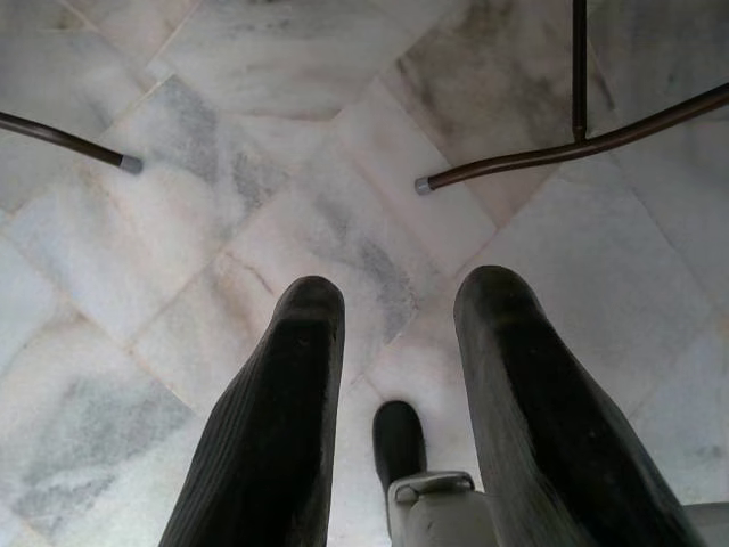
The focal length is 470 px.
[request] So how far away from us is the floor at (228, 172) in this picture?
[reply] 71.0 cm
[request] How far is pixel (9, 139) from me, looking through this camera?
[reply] 71.0 cm
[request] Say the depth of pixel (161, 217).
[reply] 69.4 cm
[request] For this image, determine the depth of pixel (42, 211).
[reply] 69.0 cm
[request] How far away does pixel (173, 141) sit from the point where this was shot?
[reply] 71.7 cm
